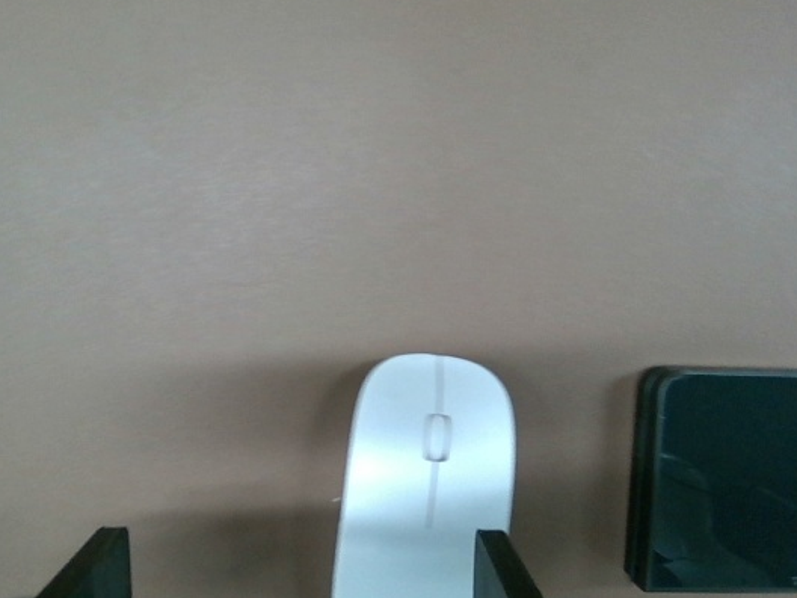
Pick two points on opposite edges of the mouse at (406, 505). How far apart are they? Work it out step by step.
True size ≈ 5.9 cm
Edges: (343, 497), (509, 519)
Size in the image = √((509 − 343)² + (519 − 497)²) = 167 px
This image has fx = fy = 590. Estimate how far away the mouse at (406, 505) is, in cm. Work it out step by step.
Distance from the camera = focal length × true size / size in the image = 590 × 5.9 / 167 = 20.8 cm
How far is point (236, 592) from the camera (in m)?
0.225
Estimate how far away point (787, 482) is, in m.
0.227
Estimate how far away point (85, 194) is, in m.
0.211
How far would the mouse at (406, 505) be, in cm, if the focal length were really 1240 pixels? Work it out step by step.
Distance from the camera = focal length × true size / size in the image = 1240 × 5.9 / 167 = 43.8 cm
